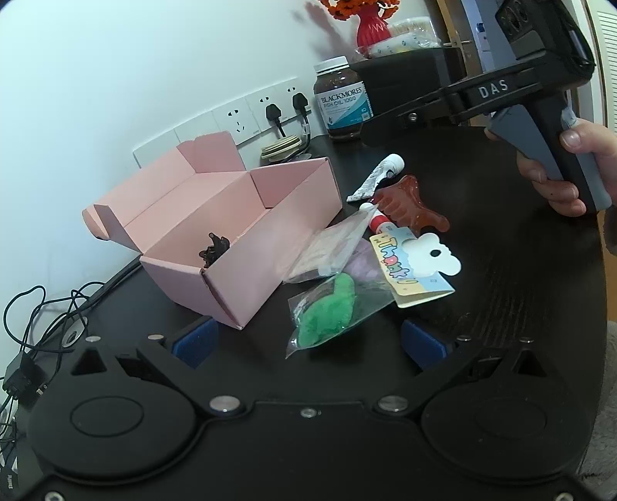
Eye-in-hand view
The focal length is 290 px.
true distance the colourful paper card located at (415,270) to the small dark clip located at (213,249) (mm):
196
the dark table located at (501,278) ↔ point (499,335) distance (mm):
47
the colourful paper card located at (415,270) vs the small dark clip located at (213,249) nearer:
colourful paper card
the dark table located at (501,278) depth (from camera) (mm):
157
